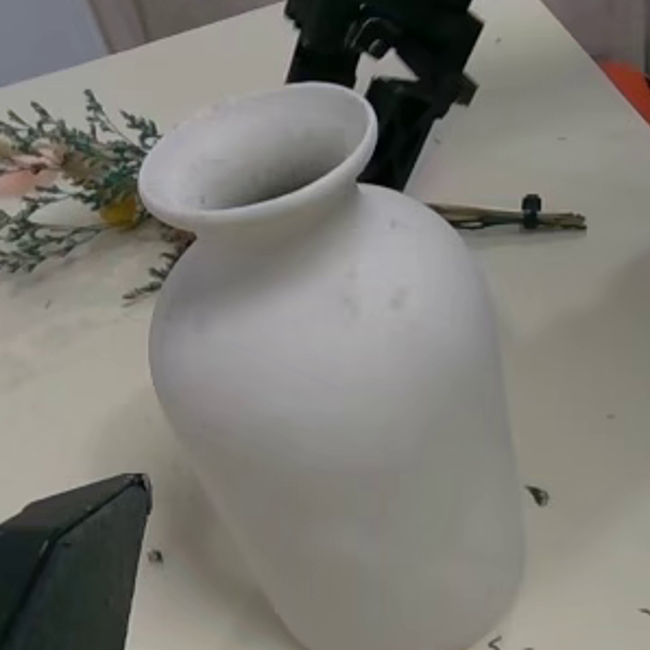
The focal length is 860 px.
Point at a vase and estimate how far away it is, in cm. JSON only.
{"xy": [328, 378], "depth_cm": 16.0}
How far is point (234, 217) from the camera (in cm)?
14.9
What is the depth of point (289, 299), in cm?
15.6
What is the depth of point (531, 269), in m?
0.33
